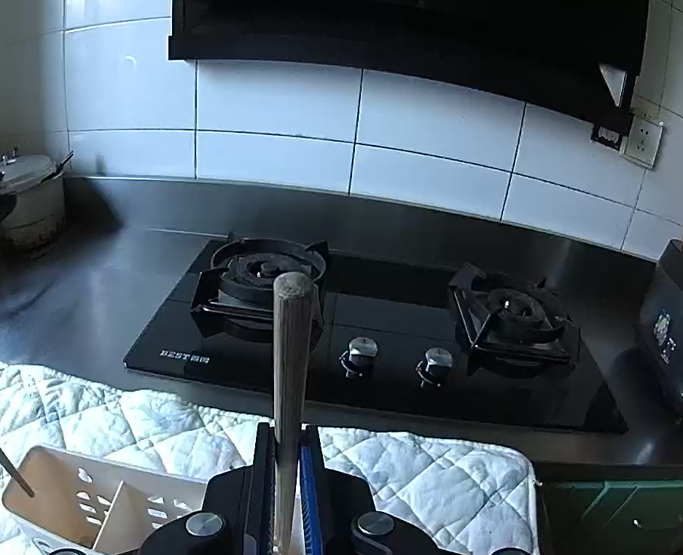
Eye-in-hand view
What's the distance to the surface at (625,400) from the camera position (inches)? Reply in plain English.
In camera coordinates, the surface at (625,400) has a depth of 24.2 inches.
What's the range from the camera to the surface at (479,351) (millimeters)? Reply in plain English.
In this image, the depth of the surface at (479,351) is roughly 681 millimeters.
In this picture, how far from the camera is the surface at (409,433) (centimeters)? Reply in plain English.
The surface at (409,433) sits 48.3 centimeters from the camera.
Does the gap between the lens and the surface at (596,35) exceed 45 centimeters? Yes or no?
Yes
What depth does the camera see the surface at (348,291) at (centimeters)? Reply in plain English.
Looking through the camera, the surface at (348,291) is about 79.6 centimeters away.
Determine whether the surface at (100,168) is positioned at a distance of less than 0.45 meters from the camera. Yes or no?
No
